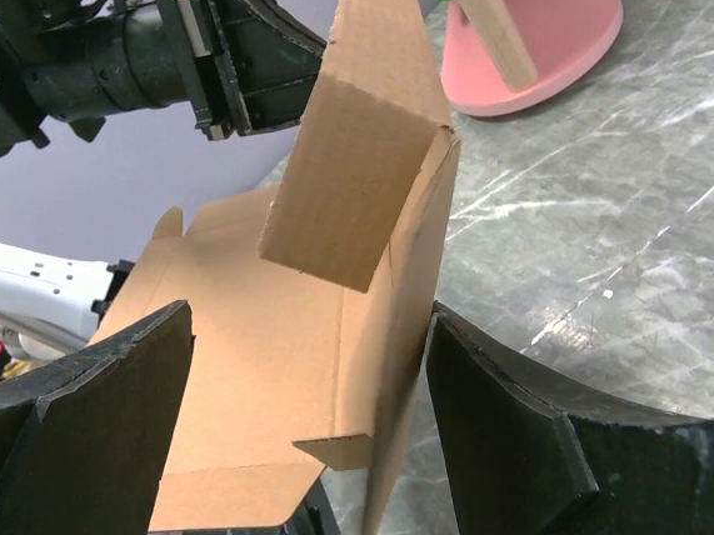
With a tolerance of 2 in, is the gripper pointed at the box near (276, 355)? Format: JSON
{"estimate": false}

remaining end effector advance to the box near (276, 355) in inches? A rough figure will do. Format: JSON
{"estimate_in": 1}

